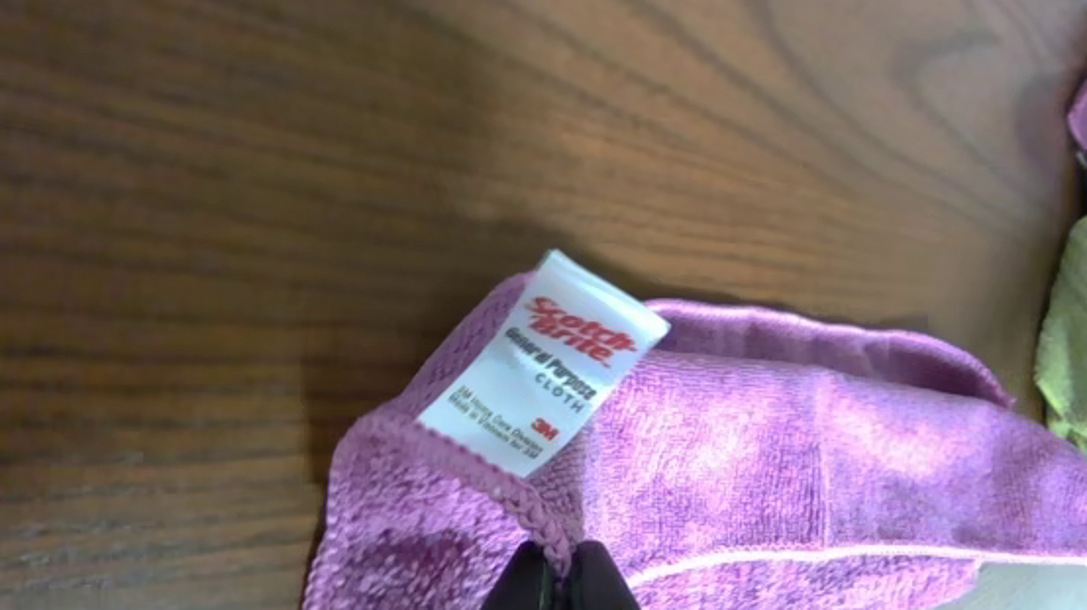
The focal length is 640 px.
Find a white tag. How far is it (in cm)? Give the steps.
Position in the image: (579, 332)
Edges: (480, 454), (611, 287)
Apparent size = sqrt((611 - 480)**2 + (454 - 287)**2) = 212 px
Physical size ~ 4.6 cm
Distance = focal length * physical size / apparent size = 640 * 4.6 / 212 = 13.9 cm
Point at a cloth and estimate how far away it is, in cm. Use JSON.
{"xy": [801, 471], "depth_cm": 20.4}
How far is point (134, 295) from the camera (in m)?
0.10
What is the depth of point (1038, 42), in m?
0.35
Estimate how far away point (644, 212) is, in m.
0.17
